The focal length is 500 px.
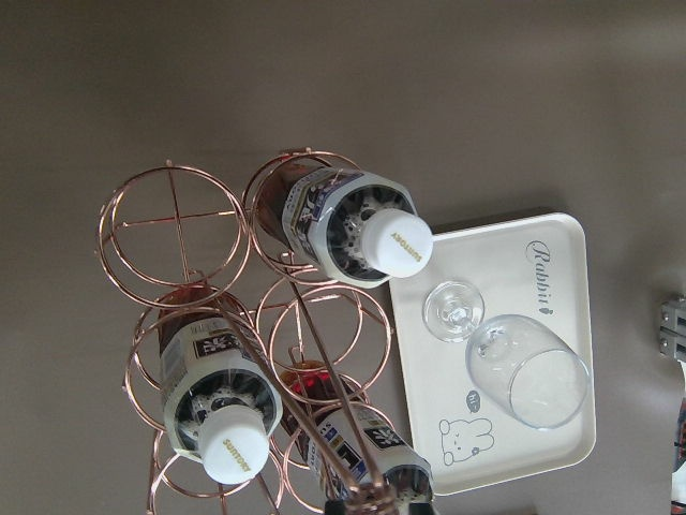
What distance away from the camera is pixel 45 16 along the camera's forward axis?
0.439 meters

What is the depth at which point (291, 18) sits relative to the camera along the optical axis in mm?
468

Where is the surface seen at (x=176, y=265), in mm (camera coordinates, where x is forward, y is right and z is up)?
(496, -166, -5)

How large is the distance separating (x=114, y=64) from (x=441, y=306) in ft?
1.302

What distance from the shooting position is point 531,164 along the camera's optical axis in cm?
52.8

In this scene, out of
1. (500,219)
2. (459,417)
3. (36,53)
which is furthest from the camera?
(459,417)

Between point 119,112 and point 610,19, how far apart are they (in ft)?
1.630

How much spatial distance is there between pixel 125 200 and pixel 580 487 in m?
0.620

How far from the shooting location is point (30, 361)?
49.3cm

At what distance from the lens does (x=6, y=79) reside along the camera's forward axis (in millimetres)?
444

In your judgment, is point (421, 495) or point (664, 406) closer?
point (421, 495)

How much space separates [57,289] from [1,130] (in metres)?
0.153

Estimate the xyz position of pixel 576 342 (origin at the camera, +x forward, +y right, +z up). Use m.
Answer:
(0.572, 0.267, -0.095)

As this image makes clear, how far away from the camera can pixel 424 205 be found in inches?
20.46

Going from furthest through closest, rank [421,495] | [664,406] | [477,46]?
[664,406]
[477,46]
[421,495]

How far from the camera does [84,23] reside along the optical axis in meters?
0.444

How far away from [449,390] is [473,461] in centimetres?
9.8

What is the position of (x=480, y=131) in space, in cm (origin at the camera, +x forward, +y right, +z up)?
(51.3, 14.1, 13.3)

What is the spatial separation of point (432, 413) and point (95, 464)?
36.6cm

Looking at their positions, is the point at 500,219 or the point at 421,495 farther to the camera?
the point at 500,219

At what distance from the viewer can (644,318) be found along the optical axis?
581 millimetres

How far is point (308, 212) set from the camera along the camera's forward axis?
0.310 metres

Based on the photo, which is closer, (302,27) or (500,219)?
(302,27)
